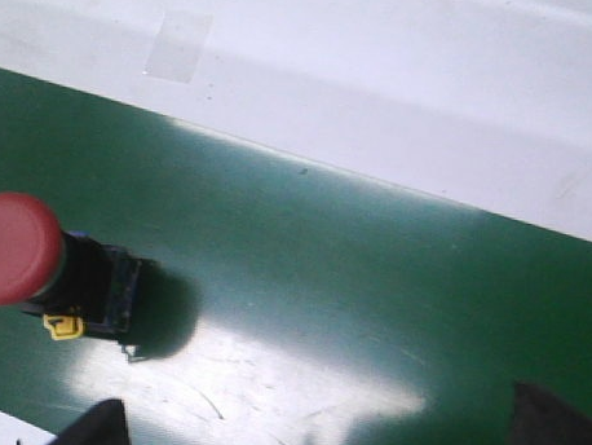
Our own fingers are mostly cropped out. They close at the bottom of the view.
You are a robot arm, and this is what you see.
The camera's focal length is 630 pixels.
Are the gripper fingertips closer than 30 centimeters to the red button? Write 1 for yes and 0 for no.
1
